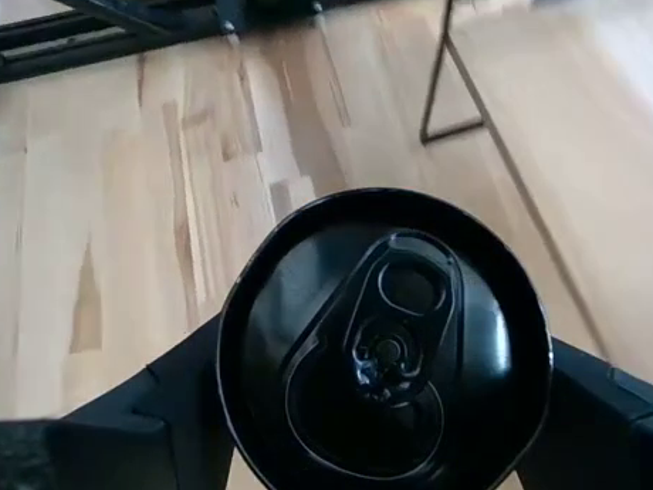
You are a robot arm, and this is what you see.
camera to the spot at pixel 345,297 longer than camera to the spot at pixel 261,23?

no

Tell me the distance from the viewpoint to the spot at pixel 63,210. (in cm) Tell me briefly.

It's roughly 49.0 cm from the lens.

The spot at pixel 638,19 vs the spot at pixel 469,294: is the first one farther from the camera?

yes

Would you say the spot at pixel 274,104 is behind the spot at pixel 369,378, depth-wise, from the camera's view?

yes

